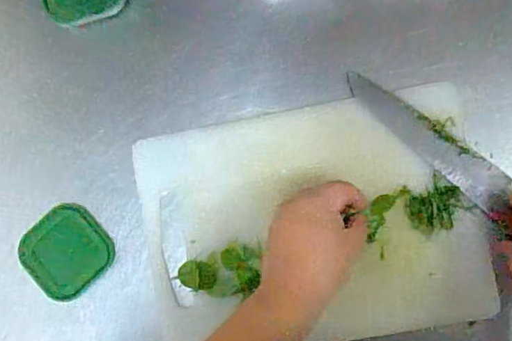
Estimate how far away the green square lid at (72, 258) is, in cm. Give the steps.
Edges: (33, 281), (99, 222)
Physical size ≈ 9.5 cm
Size in the image = √((99 - 33)² + (281 - 222)²) = 89 px
Focal length ≈ 540 px
Depth = focal length · physical size / size in the image = 540 · 9.5 / 89 = 57.6 cm
